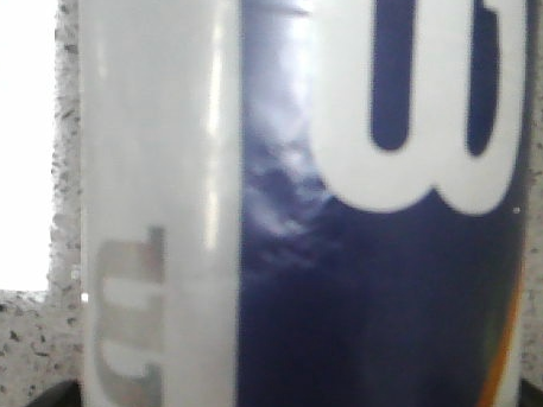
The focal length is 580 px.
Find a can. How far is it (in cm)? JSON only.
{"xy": [304, 151], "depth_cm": 6.4}
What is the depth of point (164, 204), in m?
0.068
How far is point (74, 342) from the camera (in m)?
0.131
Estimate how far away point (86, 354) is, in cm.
8.4
